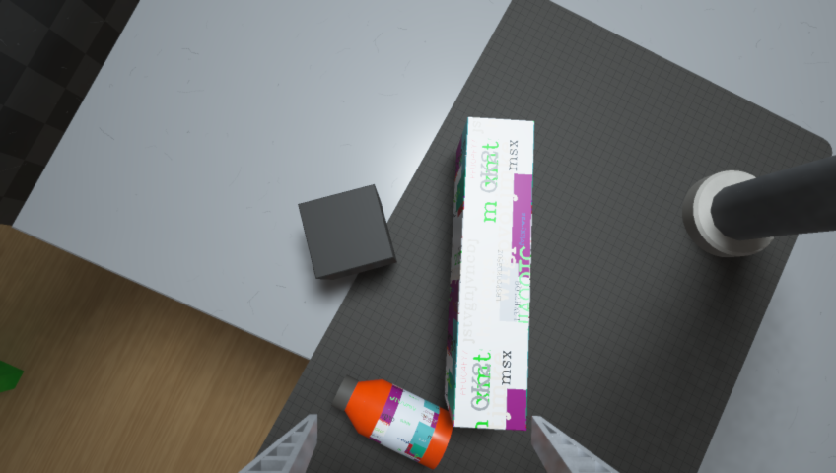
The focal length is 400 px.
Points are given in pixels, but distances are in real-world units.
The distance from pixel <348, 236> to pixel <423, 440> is 7 in.
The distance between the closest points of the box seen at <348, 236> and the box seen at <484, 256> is 2 in.
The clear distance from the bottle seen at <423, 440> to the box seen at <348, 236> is 4 in.
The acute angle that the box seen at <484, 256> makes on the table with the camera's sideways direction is 87 degrees.
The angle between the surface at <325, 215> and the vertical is 90 degrees.
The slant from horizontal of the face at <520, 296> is 0 degrees.
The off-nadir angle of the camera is 7 degrees.
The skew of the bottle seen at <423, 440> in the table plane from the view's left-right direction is 25 degrees.
